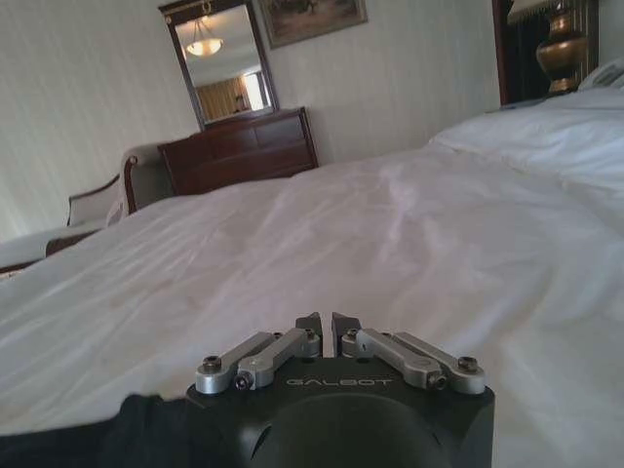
Prompt: How far would I have to move to get from the spot at [149, 65] to the spot at [347, 39] in a straight line? [centimetres] Leave out the unit.
Response: 162

Prompt: Tell which is farther away: the spot at [506, 219] or the spot at [253, 82].
Response: spot at [253, 82]

Prompt: Distance of the spot at [333, 90] relative to the spot at [73, 145]? [centimetres] Leave out the unit.
Response: 231

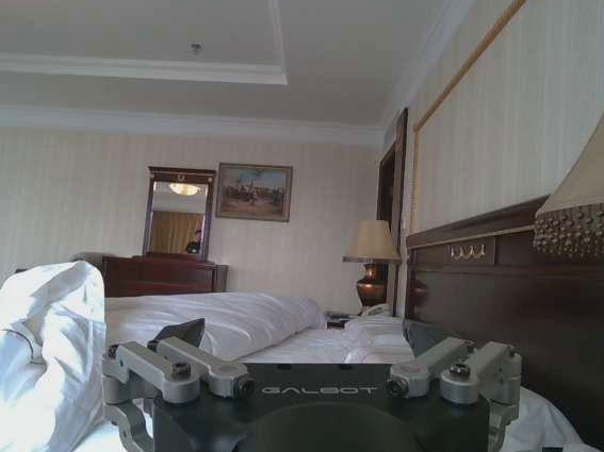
Prompt: How far would I have to move to get from the spot at [585, 324] to the spot at [283, 139] in a straight line? [centimetres] Leave out the unit.
Response: 379

Prompt: Tell which is farther away: the spot at [585, 324] or the spot at [215, 34].
Response: spot at [215, 34]

Prompt: Distance of the spot at [326, 66] relative to the spot at [369, 87]? [centimetres] Leave out the unit.
Response: 52

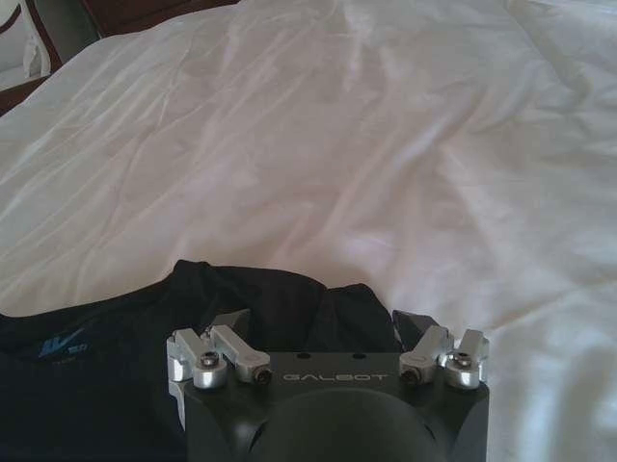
Prompt: How far would I have to move to get from the spot at [215, 86] to the spot at [532, 262] in a straight line? [centimetres] Leave out the unit.
Response: 61

Prompt: Tell which is farther away: the spot at [563, 393] or the spot at [317, 77].
Response: spot at [317, 77]

Prompt: Distance of the spot at [317, 77] relative to the spot at [523, 169]? [centimetres] Leave out the unit.
Response: 37

